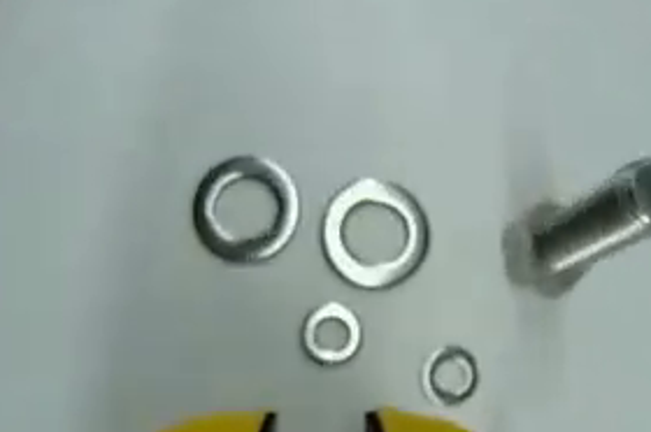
1. In the real world, how wide is the small silver washer at x=335, y=314 (centimetres)? Leave out the unit.
1.8
